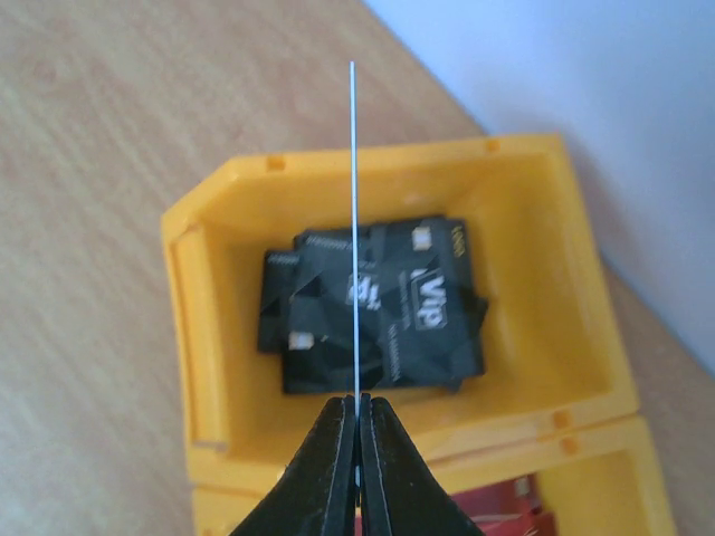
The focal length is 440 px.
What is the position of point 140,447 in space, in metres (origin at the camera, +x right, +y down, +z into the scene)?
(-0.102, 0.087, 0.208)

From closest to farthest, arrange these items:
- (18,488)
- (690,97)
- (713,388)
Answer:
(690,97) → (18,488) → (713,388)

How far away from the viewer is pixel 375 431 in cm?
7.3

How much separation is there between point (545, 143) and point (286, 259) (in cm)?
13.0

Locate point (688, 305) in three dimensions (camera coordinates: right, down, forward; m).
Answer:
(0.184, 0.022, 0.239)

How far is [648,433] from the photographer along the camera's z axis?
164 mm

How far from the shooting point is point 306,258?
222 millimetres

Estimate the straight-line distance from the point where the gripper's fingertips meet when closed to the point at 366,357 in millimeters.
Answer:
124

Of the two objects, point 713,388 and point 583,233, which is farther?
point 713,388

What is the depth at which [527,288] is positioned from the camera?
0.677 feet

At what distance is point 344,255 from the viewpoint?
0.738ft

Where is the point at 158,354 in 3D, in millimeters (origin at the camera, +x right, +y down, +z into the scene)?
(-98, 45, 218)

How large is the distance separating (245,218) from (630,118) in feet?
0.59

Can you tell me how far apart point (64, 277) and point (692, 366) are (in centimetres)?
35.4

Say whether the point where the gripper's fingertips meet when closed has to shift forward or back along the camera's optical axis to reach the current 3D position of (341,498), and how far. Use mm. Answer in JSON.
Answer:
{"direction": "back", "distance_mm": 35}

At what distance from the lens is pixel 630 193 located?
0.723 feet

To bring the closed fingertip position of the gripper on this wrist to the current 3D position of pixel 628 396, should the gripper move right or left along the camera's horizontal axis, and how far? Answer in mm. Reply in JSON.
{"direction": "right", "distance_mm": 104}

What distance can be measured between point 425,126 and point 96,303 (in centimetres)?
20.5

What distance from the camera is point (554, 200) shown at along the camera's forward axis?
17.9cm

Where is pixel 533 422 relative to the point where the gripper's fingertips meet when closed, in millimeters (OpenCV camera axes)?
(65, 24, 64)

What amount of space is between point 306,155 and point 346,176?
1.8 cm

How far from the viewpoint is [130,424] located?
0.21 m

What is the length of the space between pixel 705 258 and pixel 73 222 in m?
0.32

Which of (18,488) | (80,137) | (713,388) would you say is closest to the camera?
(18,488)

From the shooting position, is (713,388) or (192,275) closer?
(192,275)

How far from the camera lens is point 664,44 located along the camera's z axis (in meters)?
0.17

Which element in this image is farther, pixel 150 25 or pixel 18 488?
pixel 150 25
